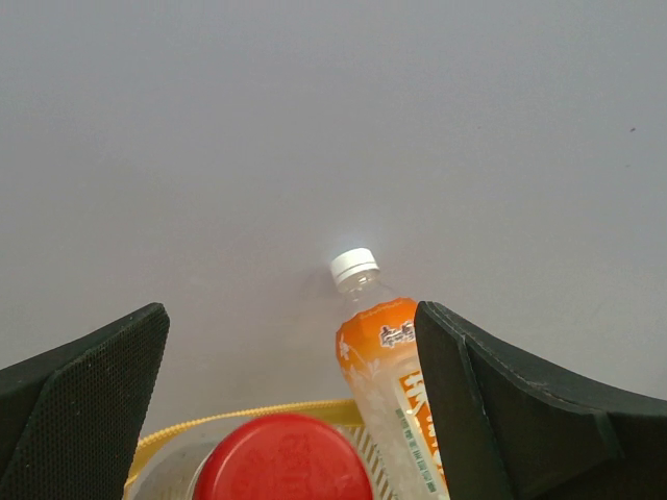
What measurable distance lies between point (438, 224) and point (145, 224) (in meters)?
0.19

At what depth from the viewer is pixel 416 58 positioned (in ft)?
0.87

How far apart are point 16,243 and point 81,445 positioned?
0.19 m

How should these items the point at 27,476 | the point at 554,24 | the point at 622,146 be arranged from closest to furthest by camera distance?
the point at 27,476 → the point at 554,24 → the point at 622,146

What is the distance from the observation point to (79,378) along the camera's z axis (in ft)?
0.29

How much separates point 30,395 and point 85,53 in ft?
0.64

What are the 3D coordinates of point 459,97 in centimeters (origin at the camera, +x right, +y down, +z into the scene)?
(7.7, -9.4, 28.3)

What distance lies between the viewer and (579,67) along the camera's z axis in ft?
0.98

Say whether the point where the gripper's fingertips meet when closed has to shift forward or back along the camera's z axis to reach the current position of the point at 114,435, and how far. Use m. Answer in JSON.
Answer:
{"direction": "back", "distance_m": 0.043}

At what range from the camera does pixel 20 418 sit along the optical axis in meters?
0.07

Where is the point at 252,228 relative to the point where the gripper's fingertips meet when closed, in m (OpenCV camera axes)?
(-0.036, -0.034, 0.130)

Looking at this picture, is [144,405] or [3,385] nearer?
[3,385]

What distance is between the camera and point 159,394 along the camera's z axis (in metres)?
0.32

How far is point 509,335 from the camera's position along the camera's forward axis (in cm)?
42.4

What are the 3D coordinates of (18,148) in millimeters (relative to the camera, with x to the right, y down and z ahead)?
(-158, -51, 217)

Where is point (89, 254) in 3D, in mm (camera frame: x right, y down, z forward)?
(-140, 3, 251)

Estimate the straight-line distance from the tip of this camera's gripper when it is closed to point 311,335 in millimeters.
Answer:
193

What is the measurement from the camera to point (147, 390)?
12.9 cm

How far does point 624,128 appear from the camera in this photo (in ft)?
1.11

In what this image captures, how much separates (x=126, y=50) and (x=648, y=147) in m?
0.37

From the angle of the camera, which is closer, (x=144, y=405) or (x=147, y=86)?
(x=144, y=405)

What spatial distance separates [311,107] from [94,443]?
8.10 inches

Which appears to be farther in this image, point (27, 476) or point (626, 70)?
point (626, 70)

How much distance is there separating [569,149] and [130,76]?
0.29 metres

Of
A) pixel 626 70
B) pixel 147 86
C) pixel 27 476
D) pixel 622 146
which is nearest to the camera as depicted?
pixel 27 476

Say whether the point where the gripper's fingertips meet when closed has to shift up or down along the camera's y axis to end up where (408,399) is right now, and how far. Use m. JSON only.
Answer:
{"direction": "down", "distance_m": 0.059}

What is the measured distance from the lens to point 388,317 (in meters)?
0.26
